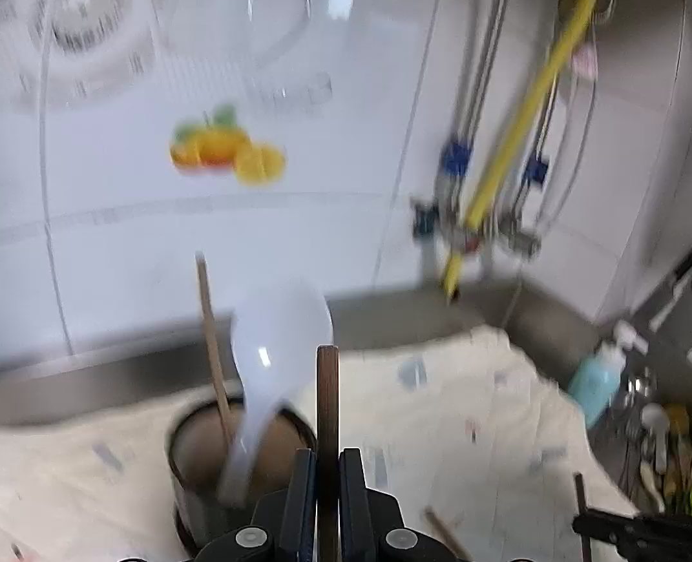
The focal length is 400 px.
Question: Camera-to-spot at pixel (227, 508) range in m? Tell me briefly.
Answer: Estimated at 0.198 m.

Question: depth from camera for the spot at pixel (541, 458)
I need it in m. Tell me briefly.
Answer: About 0.407 m from the camera.

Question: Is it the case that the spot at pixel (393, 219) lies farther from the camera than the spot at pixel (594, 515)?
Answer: Yes

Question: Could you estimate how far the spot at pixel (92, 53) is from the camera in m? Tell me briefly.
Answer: Approximately 0.204 m.

